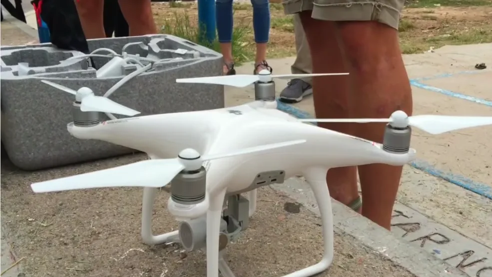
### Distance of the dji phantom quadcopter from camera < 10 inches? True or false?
false

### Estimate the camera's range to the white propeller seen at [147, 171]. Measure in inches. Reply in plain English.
27.4 inches, roughly.

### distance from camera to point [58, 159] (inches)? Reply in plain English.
It's about 46.9 inches away.

